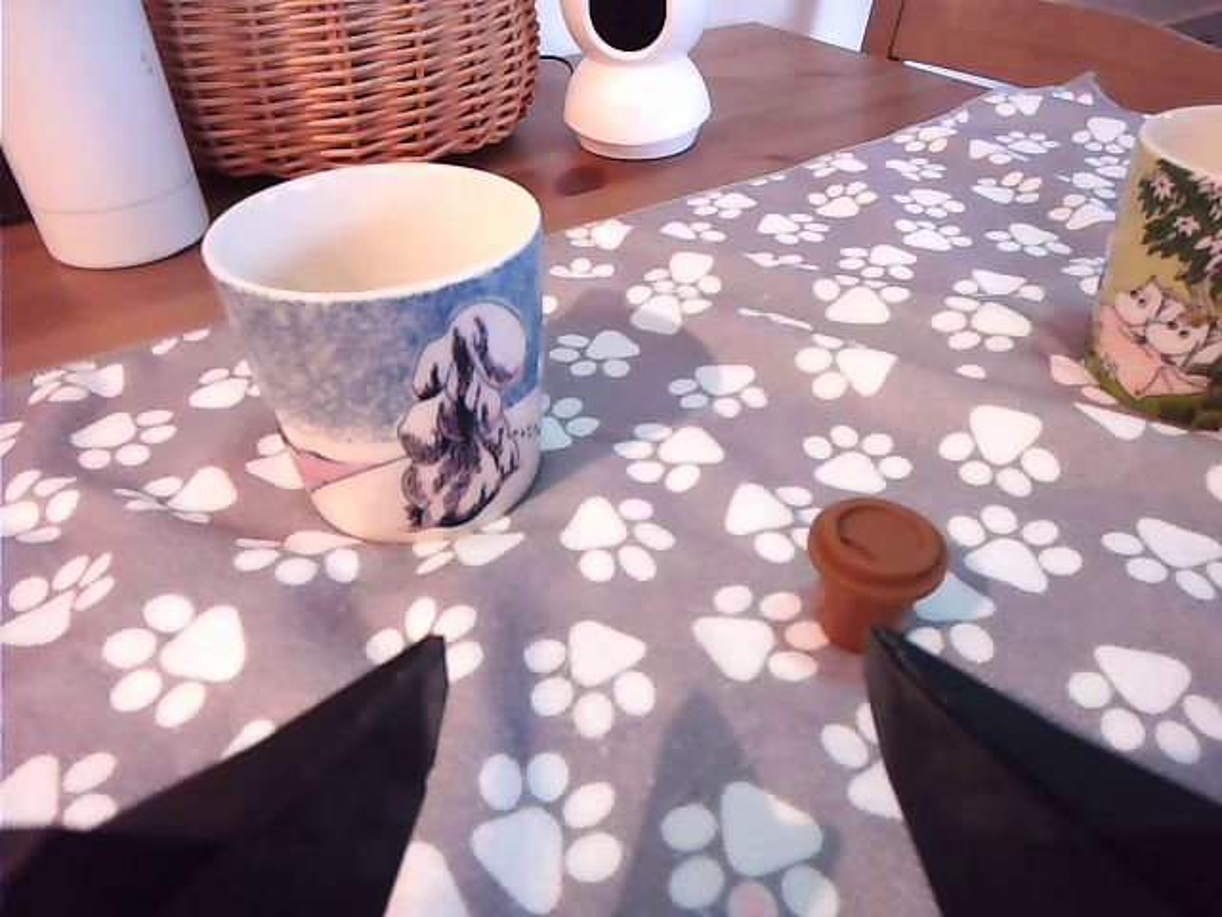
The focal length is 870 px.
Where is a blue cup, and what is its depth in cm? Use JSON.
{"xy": [382, 342], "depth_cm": 18.9}
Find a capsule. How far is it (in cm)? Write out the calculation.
Position in the image: (875, 568)
Endpoints: (818, 604), (919, 514)
Size in the image = sqrt((919 - 818)^2 + (604 - 514)^2) = 135 px
True size: about 3.1 cm
Distance from the camera = focal length * true size / size in the image = 870 * 3.1 / 135 = 20.0 cm
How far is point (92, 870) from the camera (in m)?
0.061
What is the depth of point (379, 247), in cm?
23.8
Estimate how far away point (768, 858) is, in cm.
16.8
